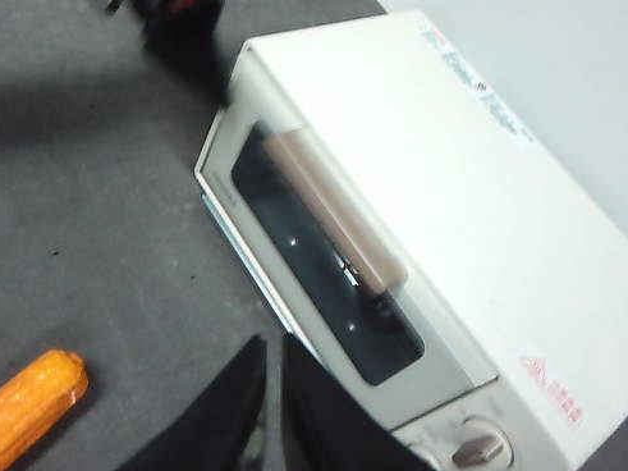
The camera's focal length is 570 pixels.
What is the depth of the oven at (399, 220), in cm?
38.4
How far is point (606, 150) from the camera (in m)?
0.704
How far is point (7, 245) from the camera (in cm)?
49.3
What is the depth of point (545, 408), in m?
0.338
